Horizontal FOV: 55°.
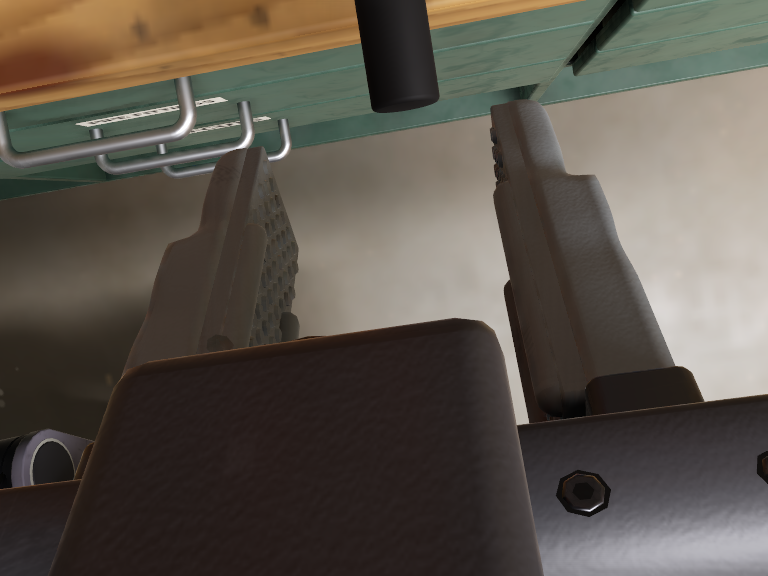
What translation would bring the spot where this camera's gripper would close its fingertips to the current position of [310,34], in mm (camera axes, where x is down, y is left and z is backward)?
(-90, 33, -169)

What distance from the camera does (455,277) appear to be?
1210 mm

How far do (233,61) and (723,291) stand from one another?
3.371 feet

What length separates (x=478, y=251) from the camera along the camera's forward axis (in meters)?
1.201

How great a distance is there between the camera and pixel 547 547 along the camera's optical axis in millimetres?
64

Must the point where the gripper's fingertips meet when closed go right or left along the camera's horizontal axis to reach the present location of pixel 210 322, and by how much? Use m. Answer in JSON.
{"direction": "left", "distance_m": 0.027}

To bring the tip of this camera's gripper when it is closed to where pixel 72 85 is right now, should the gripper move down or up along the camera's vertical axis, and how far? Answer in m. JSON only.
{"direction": "up", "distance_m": 0.073}

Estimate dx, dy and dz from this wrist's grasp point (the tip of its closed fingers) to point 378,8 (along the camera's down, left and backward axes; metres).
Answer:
(-0.061, 0.002, -0.064)

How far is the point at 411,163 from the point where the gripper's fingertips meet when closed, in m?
1.054

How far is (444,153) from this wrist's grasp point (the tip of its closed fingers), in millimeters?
1053

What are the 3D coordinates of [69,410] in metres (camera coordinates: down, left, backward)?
(0.218, 0.560, -1.309)

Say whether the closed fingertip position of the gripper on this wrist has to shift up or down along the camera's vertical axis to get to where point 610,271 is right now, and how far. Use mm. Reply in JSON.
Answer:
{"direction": "down", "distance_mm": 20}

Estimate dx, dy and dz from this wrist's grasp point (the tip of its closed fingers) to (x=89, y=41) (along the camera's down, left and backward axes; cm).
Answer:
(-8.9, 13.4, -17.6)

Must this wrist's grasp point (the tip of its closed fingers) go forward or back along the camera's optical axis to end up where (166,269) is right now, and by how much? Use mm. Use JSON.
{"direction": "back", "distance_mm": 34}

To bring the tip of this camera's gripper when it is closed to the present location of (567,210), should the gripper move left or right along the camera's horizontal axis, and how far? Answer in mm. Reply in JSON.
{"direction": "right", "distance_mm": 28}

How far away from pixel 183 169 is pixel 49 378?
0.783 meters

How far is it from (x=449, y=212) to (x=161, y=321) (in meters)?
1.102

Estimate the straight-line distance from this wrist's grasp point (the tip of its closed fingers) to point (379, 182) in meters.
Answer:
1.058

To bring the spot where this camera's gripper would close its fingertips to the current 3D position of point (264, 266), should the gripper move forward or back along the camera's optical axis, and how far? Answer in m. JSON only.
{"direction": "back", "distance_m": 0.019}

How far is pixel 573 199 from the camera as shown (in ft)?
0.379
